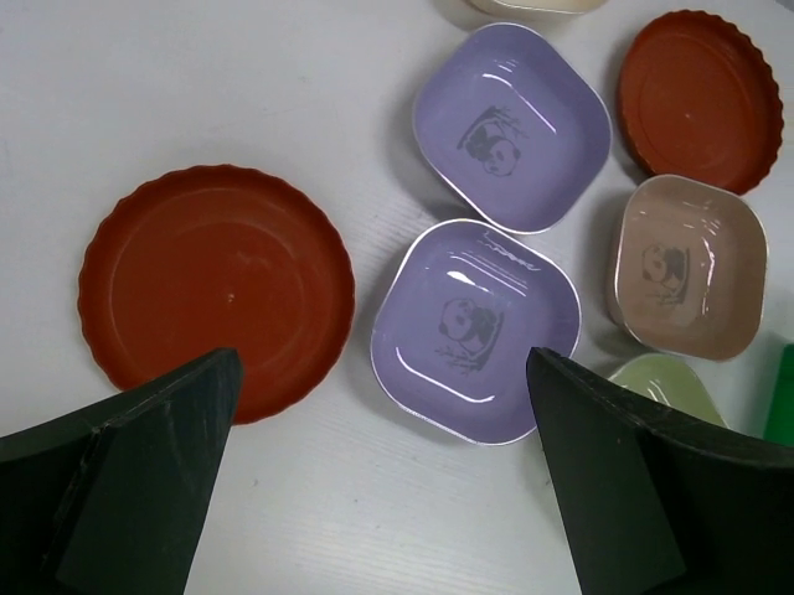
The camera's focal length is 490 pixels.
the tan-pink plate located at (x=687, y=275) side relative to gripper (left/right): right
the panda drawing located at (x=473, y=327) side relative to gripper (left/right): right
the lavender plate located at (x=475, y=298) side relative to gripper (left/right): right
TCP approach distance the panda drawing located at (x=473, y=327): 14.0 cm
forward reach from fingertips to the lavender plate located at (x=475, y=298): 15.9 cm
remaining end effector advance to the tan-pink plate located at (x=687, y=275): 20.3 cm
